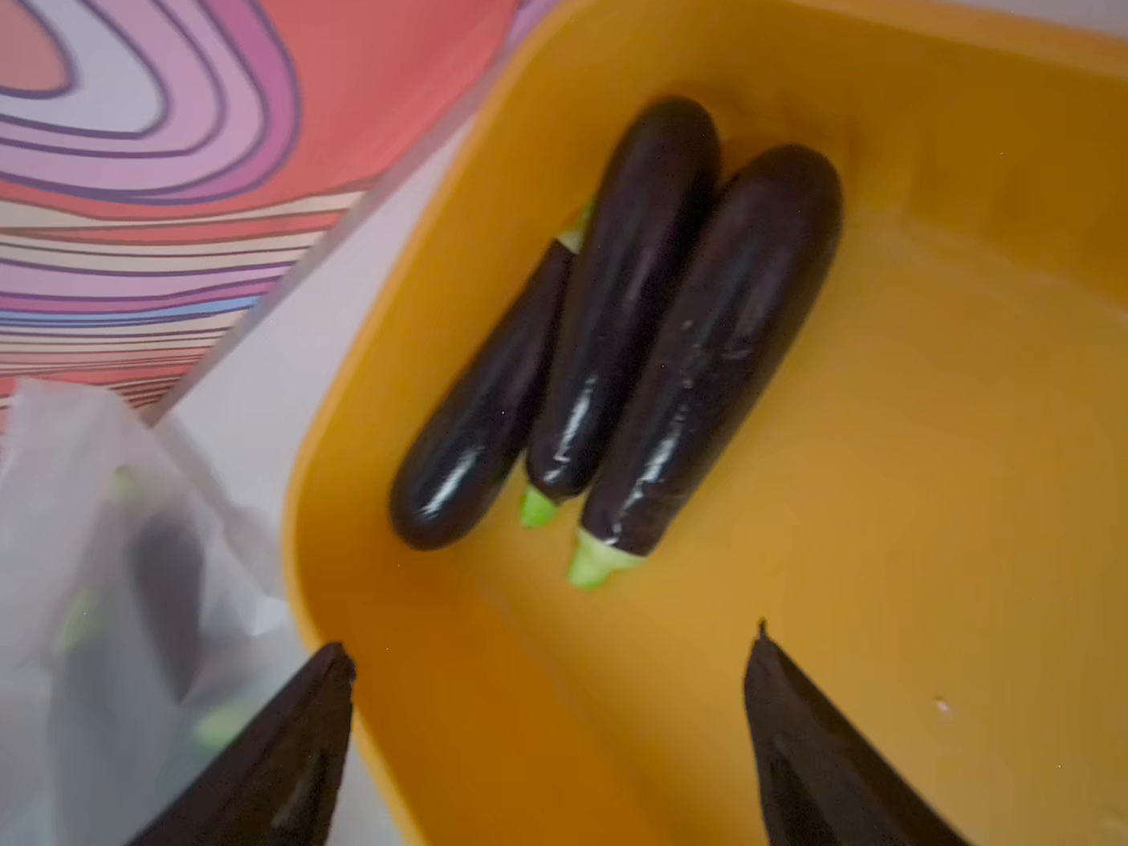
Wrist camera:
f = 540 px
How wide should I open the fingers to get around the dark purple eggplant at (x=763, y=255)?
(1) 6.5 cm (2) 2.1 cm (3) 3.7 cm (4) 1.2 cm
3
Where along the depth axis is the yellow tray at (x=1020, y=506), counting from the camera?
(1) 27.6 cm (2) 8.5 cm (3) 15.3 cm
3
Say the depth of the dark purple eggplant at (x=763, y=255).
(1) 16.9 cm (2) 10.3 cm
1
